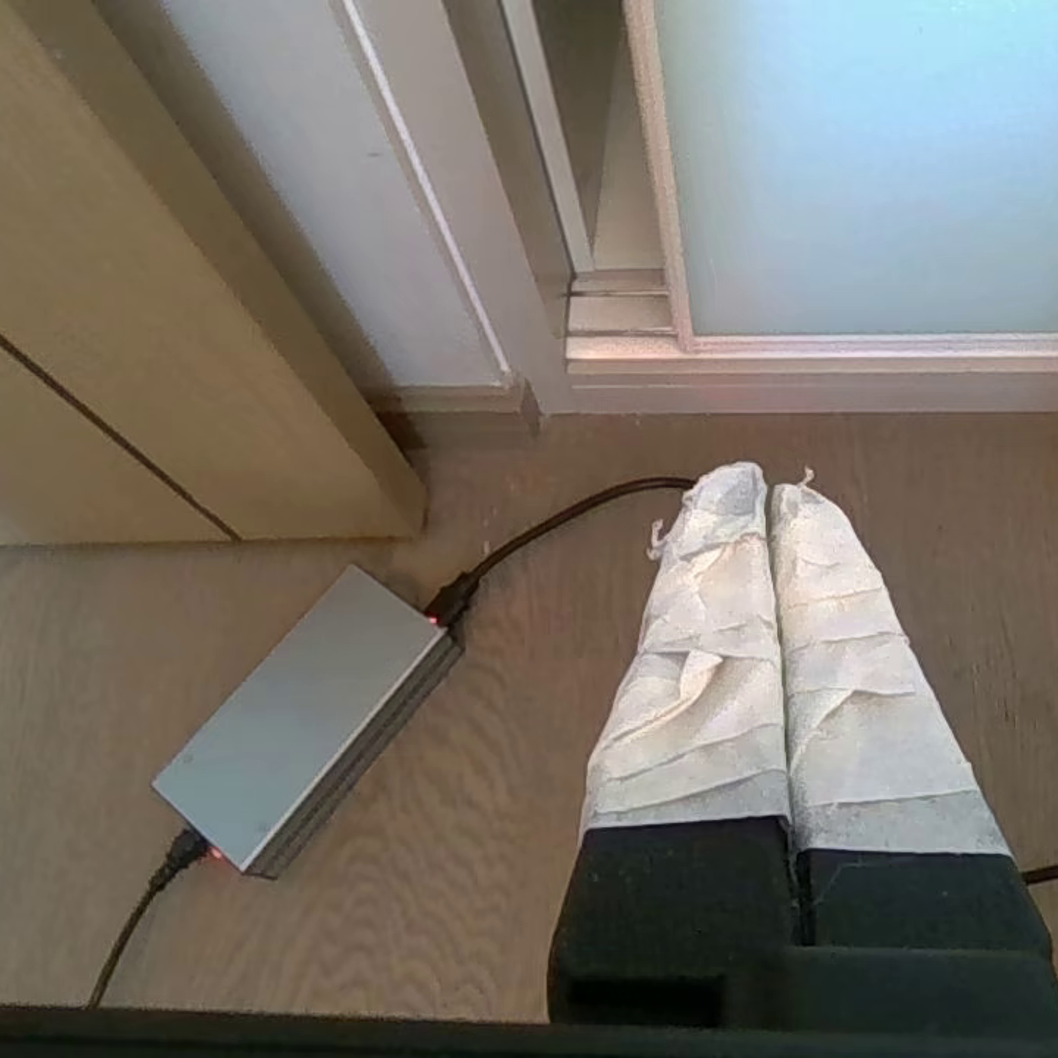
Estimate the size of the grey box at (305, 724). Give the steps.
True size ~ 20.4 cm
Edges: (207, 836), (411, 607)
Size in pixels = sqrt((411 - 207)**2 + (836 - 607)**2) = 307 px
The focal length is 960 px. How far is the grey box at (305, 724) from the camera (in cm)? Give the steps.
Distance = focal length * true size / size in pixels = 960 * 20.4 / 307 = 63.8 cm
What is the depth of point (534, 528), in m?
0.788
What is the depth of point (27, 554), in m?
0.826
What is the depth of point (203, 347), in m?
0.533
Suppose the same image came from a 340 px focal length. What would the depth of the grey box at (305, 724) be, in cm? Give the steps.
Distance = focal length * true size / size in pixels = 340 * 20.4 / 307 = 22.6 cm
